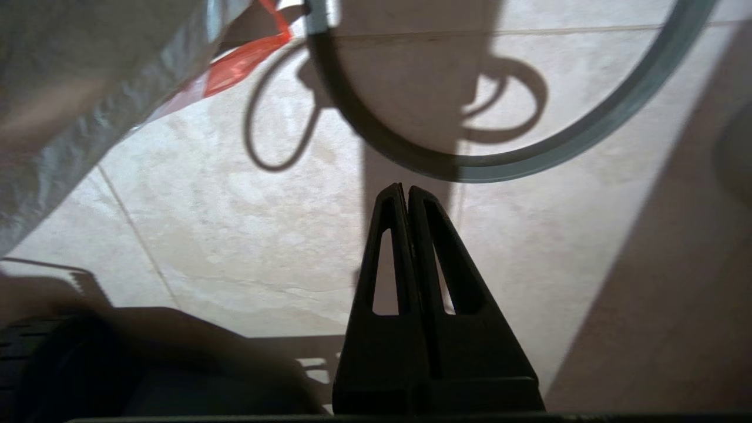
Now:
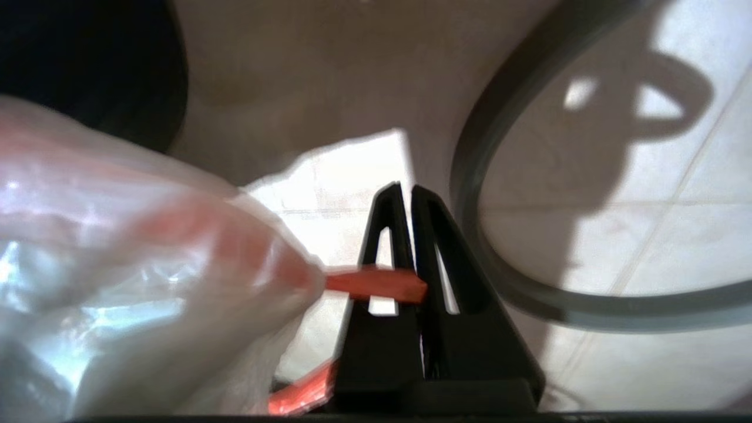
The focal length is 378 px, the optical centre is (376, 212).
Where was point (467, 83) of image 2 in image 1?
out of view
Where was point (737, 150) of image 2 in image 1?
out of view
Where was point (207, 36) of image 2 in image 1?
out of view
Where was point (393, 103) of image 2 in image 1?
out of view
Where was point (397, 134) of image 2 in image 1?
out of view
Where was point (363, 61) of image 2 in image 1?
out of view
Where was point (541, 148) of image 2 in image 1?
out of view
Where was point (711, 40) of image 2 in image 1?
out of view
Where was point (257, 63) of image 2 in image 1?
out of view
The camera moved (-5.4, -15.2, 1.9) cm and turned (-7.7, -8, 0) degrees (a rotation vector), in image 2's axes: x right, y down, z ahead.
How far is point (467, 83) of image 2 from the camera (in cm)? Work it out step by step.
In image 1: out of view, so can't triangulate
Estimated depth ≈ 16.8 cm
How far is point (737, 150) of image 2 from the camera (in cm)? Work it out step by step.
In image 1: out of view, so can't triangulate
Estimated depth ≈ 17.9 cm
